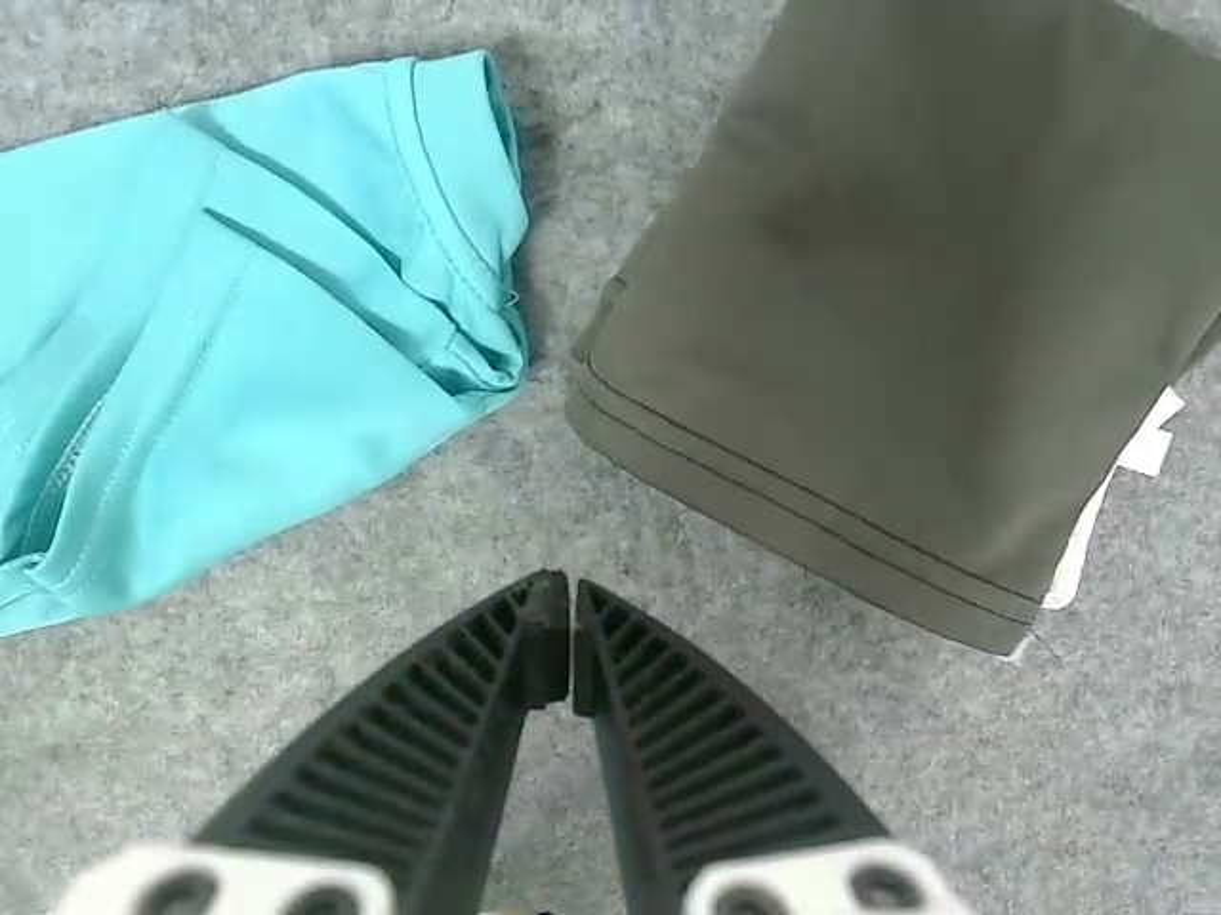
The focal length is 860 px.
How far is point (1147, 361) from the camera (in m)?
0.225
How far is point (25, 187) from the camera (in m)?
0.245
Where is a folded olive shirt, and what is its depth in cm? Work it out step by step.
Pixel: (916, 286)
Endpoints: (713, 133), (1149, 407)
Span in pixels = sqrt((1149 - 713)^2 + (407 - 133)^2) = 515 px
True span ≈ 13.5 cm
Distance from the camera = focal length * true span / span in pixels = 860 * 13.5 / 515 = 22.5 cm
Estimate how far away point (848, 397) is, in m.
0.230
